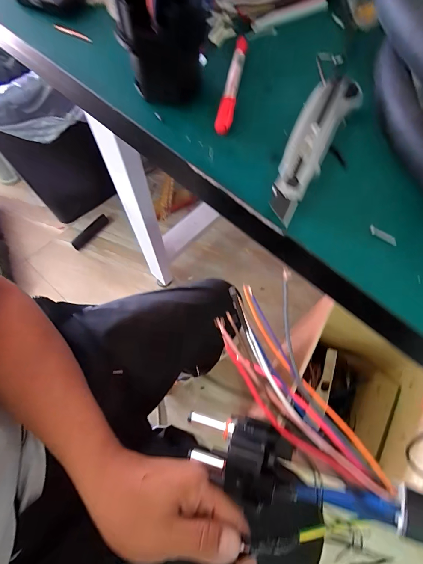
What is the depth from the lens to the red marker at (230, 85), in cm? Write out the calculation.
Edges: (245, 37), (220, 135)
Physical size parallel to the image plane ≈ 10.0 cm
Size in the image = √((245 − 220)² + (135 − 37)²) = 101 px
Focal length ≈ 290 px
Depth = focal length × physical size / size in the image = 290 × 10.0 / 101 = 28.7 cm
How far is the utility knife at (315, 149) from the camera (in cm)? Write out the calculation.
Edges: (349, 78), (271, 208)
Physical size parallel to the image plane ≈ 13.1 cm
Size in the image = √((349 − 271)² + (208 − 78)²) = 152 px
Depth = focal length × physical size / size in the image = 290 × 13.1 / 152 = 25.0 cm
